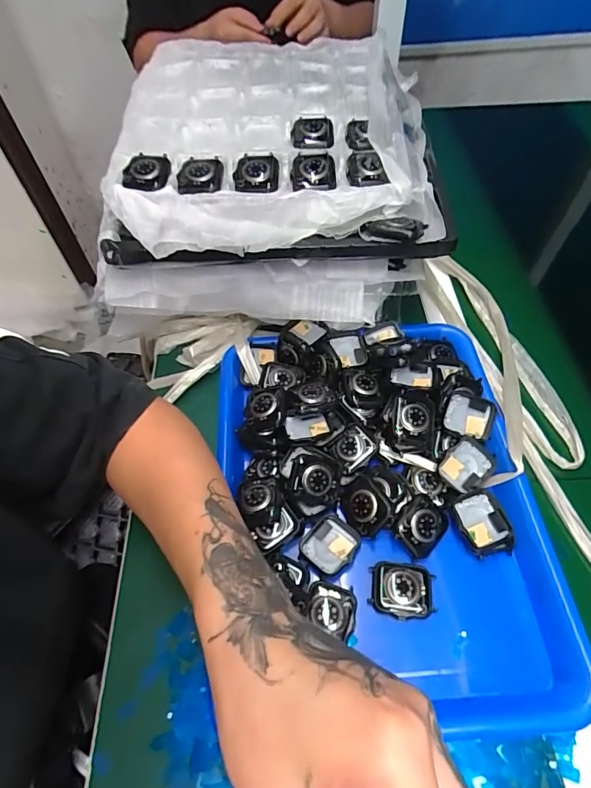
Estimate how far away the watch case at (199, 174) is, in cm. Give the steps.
Edge pixels: (176, 176), (222, 176)
Actual size ≈ 4.2 cm
Size in the image = 222 - 176 = 46 px
Focal length ≈ 440 px
Depth = focal length · actual size / size in the image = 440 · 4.2 / 46 = 40.2 cm
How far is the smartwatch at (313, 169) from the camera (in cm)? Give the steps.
Edge pixels: (290, 173), (335, 173)
Actual size ≈ 4.0 cm
Size in the image = 335 - 290 = 45 px
Depth = focal length · actual size / size in the image = 440 · 4.0 / 45 = 39.1 cm
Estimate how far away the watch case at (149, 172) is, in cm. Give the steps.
Edge pixels: (122, 172), (170, 172)
Actual size ≈ 4.4 cm
Size in the image = 170 - 122 = 48 px
Depth = focal length · actual size / size in the image = 440 · 4.4 / 48 = 40.3 cm
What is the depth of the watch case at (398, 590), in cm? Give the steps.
Edge pixels: (371, 590), (432, 590)
Actual size ≈ 4.5 cm
Size in the image = 432 - 371 = 61 px
Depth = focal length · actual size / size in the image = 440 · 4.5 / 61 = 32.5 cm
